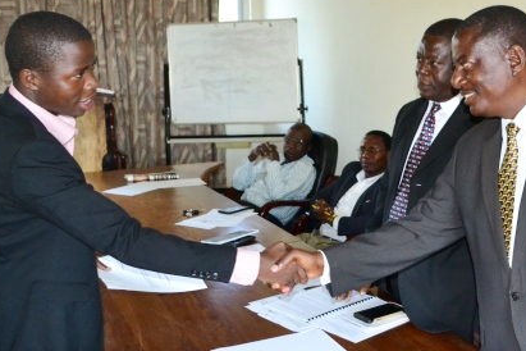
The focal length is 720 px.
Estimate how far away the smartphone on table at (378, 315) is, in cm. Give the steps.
Edges: (358, 320), (402, 307)
Real size ~ 12.9 cm
Apparent size = sqrt((402 - 358)**2 + (320 - 307)**2) = 46 px
Depth = focal length * real size / apparent size = 720 * 12.9 / 46 = 201.9 cm
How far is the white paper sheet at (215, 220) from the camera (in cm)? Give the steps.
Edges: (176, 222), (255, 214)
Real size ~ 39.0 cm
Apparent size = sqrt((255 - 176)**2 + (222 - 214)**2) = 79 px
Depth = focal length * real size / apparent size = 720 * 39.0 / 79 = 355.4 cm
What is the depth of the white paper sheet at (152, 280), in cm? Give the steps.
Edges: (99, 260), (207, 287)
Real size ~ 38.0 cm
Apparent size = sqrt((207 - 99)**2 + (287 - 260)**2) = 111 px
Depth = focal length * real size / apparent size = 720 * 38.0 / 111 = 246.5 cm
